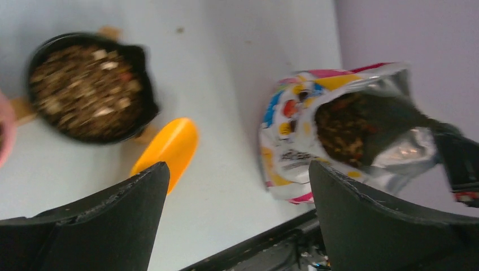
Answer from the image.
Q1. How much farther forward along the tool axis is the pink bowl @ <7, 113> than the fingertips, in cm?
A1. 7.6 centimetres.

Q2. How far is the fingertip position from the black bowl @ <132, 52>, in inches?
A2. 8.8 inches.

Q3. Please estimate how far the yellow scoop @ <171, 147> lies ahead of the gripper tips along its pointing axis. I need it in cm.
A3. 11.4 centimetres.

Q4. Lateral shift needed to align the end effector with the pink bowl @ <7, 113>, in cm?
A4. 21.2 centimetres left.

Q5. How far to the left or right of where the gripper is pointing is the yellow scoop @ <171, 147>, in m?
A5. 0.090 metres left.

